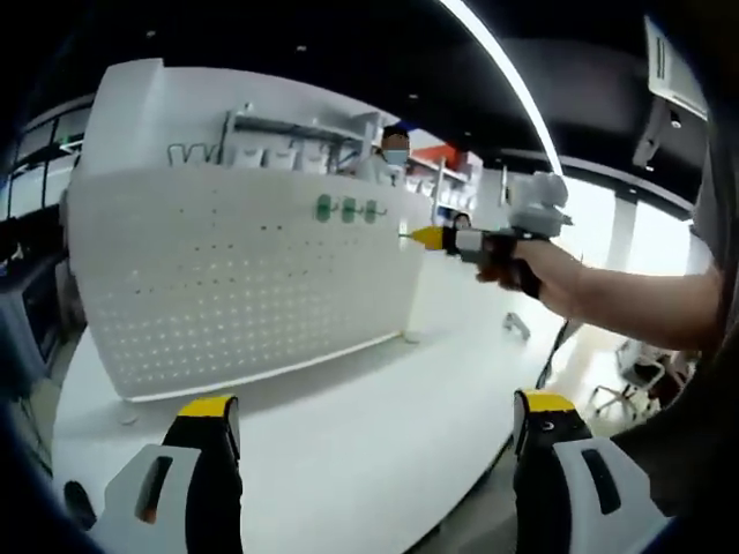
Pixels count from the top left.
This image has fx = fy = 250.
Distance of point (249, 444) from camera < 10 centimetres? No
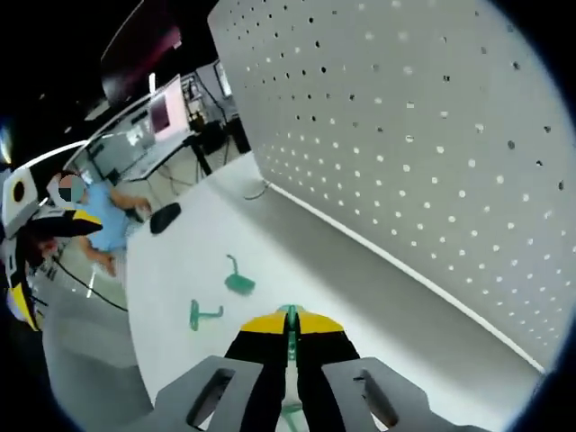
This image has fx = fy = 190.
Distance of point (146, 337) from camera < 9 centimetres? No
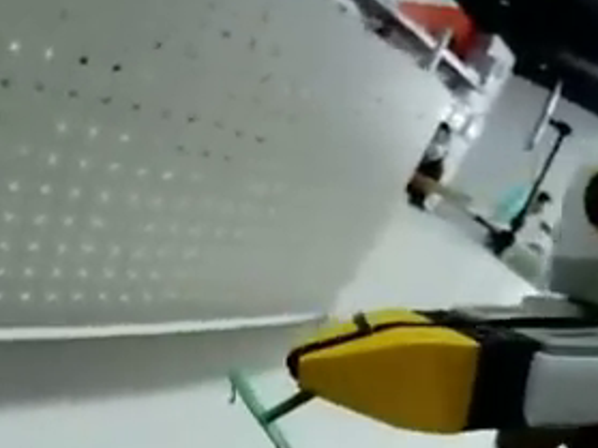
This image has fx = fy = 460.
Distance of point (539, 311) from camera < 30 centimetres? Yes
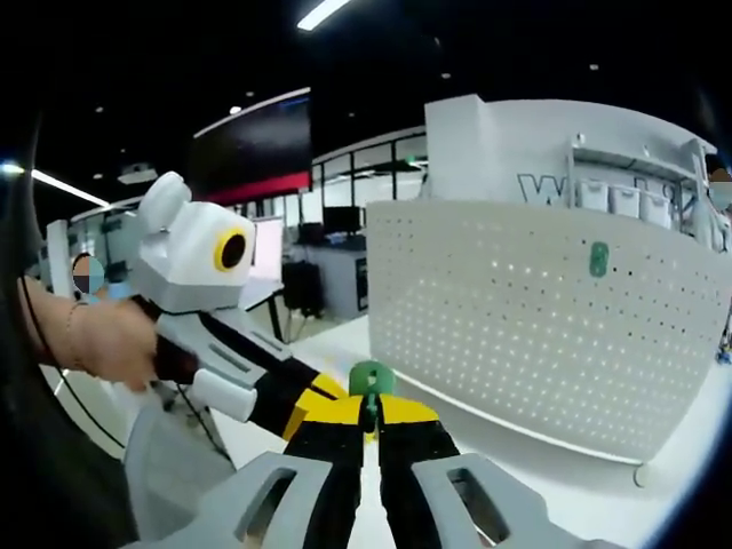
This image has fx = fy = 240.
Distance of point (510, 150) from camera < 90 centimetres? No
